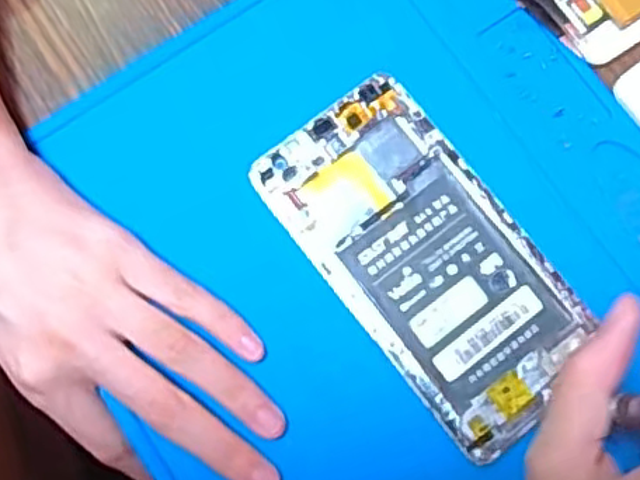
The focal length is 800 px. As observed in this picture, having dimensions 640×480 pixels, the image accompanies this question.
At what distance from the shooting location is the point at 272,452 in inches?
11.70

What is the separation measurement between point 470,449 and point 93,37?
22.3 cm

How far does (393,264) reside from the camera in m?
0.307

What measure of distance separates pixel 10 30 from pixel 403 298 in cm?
19.6

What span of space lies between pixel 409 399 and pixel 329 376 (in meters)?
0.031

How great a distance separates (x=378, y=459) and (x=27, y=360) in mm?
131

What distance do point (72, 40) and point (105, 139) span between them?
1.88 inches

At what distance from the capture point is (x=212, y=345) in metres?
0.295

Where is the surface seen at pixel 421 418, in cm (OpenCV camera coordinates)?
(3.8, 6.6, 29.8)

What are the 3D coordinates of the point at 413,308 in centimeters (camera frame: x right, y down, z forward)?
(3.5, 2.6, 30.3)

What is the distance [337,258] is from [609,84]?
133 millimetres

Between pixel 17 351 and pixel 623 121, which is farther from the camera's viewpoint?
pixel 623 121

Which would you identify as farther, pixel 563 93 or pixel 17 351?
pixel 563 93

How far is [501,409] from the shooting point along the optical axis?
0.968 feet

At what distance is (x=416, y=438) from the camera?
0.298m

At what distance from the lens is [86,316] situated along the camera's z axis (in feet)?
0.948

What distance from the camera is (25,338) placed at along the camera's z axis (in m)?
0.288

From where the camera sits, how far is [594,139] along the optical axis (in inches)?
12.51

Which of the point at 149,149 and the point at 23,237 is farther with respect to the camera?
the point at 149,149

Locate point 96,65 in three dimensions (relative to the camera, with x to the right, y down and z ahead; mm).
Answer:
(-93, -72, 331)

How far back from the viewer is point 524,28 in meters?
0.326
